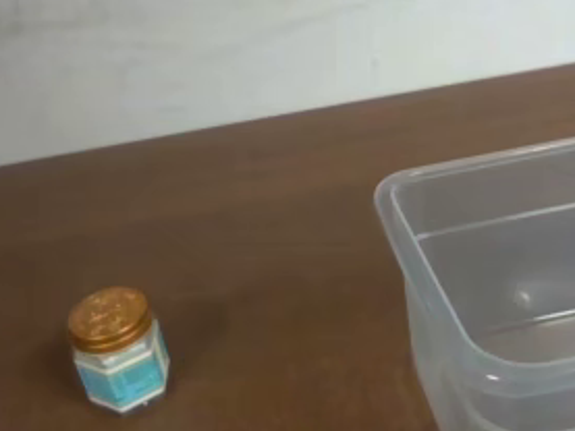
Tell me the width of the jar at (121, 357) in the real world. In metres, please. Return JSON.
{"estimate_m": 0.042}
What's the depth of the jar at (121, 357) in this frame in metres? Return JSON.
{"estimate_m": 0.315}
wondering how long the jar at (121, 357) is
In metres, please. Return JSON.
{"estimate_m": 0.060}
